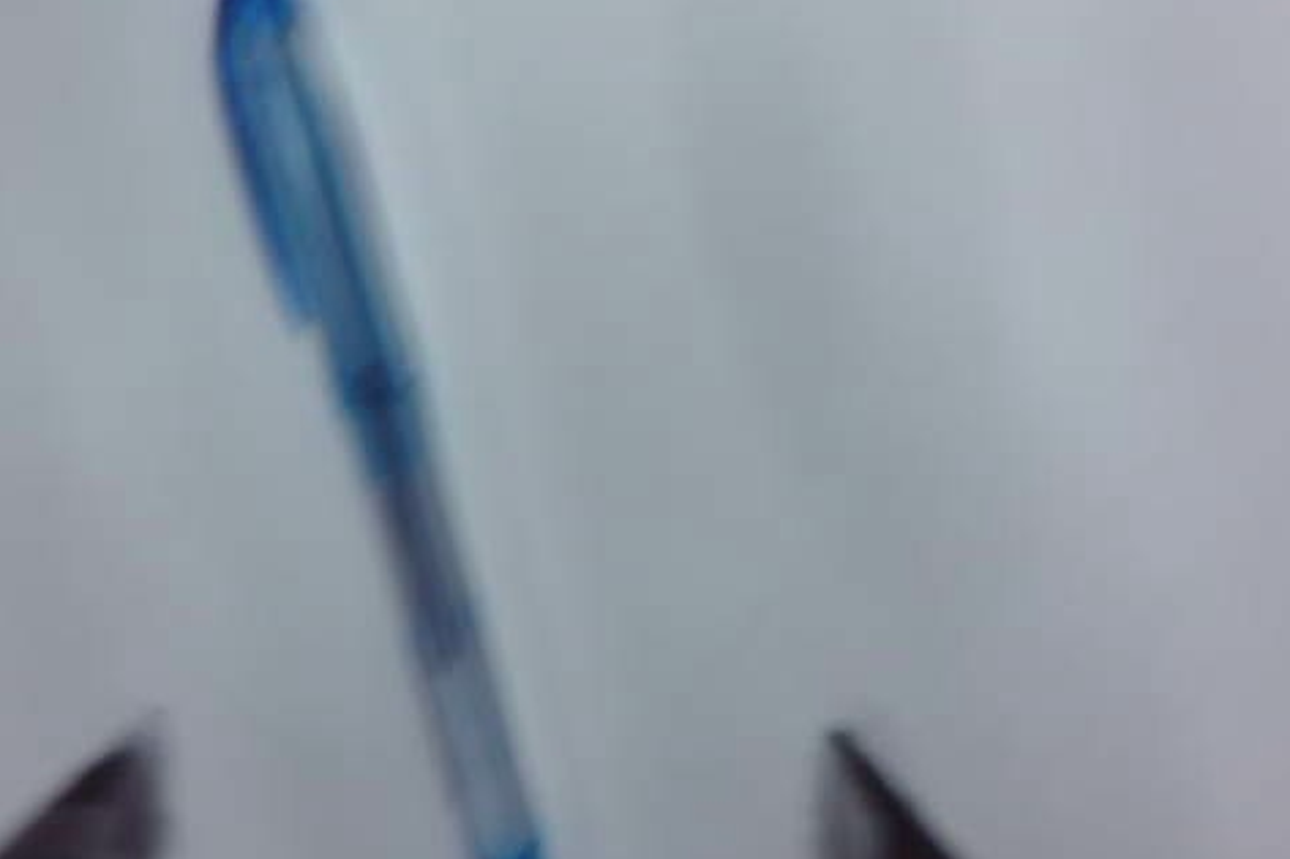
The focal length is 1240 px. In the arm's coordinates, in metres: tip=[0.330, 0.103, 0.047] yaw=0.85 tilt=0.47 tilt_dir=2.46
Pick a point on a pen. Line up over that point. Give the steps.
Pen: pixel (366, 399)
Going straight down, the gripper lands at: (539, 467)
Gap right in the image ~ -0.026 m
Gap up in the image ~ 0.011 m
Image right, in the arm's axes = (cos(yaw), sin(yaw)) = (cos(0.85), sin(0.85)) = (0.660, 0.751)
Image up, in the arm's axes = (-sin(yaw), cos(yaw)) = (-0.751, 0.660)
Move = gap right * image right + gap up * image up = -0.026 * (0.660, 0.751) + 0.011 * (-0.751, 0.660) = (-0.025, -0.012) m
New position = tip + move = (0.330, 0.103) + (-0.025, -0.012) = (0.305, 0.091) m
Distance to move = sqrt((-0.025)**2 + (-0.012)**2) = 0.028 m
Lined up already (within 0.02 m)? 0.028 >= 0.02, so no
